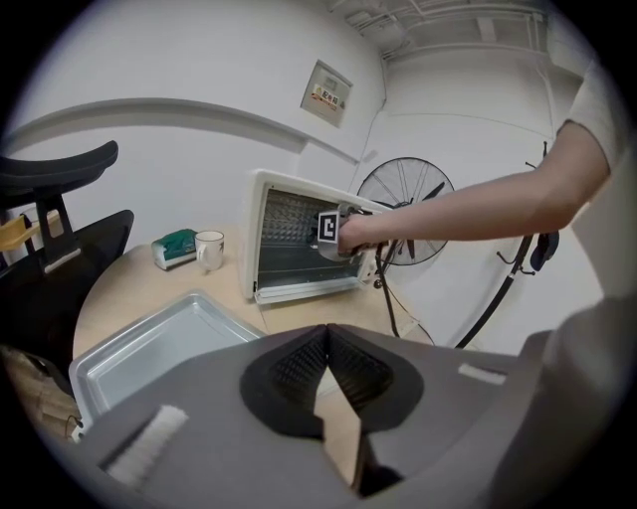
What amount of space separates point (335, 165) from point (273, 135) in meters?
0.66

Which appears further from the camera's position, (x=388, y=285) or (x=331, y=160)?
(x=331, y=160)

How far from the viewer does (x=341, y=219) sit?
246 millimetres

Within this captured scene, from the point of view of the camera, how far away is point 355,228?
235 mm

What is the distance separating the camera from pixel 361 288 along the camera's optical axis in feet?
1.60

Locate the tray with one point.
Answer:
[149, 342]

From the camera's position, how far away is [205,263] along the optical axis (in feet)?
1.08

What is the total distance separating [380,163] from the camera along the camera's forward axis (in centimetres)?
135.0

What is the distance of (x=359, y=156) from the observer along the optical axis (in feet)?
4.74

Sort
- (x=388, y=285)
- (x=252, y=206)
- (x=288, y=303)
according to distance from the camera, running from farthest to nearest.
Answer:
(x=388, y=285) > (x=288, y=303) > (x=252, y=206)

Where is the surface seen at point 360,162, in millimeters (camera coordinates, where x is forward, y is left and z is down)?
(1491, -437, -1013)

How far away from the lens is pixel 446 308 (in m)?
1.01

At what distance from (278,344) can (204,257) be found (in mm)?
362

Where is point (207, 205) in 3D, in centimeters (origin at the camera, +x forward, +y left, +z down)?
(96.4, 87.7, -37.2)

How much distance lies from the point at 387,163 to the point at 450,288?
1.09 meters

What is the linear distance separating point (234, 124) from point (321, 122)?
0.72m

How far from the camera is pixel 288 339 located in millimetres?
83

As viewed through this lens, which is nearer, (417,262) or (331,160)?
(417,262)
